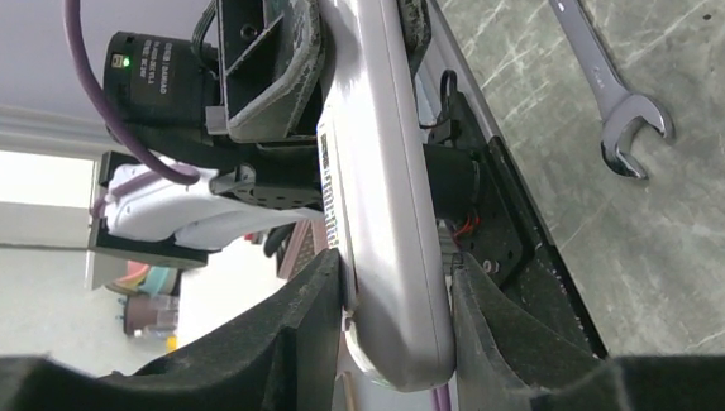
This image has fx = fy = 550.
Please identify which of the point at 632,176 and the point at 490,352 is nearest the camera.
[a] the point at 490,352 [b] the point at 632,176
a
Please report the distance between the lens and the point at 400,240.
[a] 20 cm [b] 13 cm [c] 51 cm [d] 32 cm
b
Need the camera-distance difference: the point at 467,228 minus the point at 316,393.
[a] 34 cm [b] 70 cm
a
